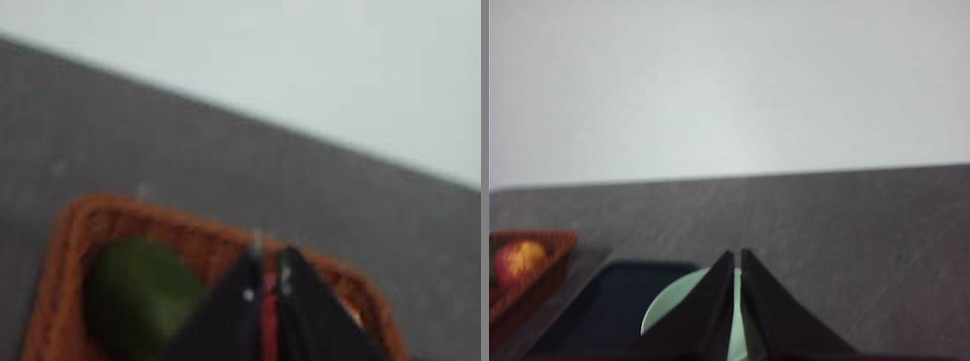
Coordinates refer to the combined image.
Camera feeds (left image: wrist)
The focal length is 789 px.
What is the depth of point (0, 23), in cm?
73.7
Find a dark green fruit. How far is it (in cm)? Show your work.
Location: (142, 300)
Opposite edges: (92, 337), (175, 255)
Apparent size = √((175 - 92)² + (337 - 255)²) = 117 px
Real size ≈ 5.8 cm
Depth = focal length × real size / apparent size = 789 × 5.8 / 117 = 39.1 cm
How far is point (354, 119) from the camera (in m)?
0.824
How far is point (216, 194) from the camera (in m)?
0.634
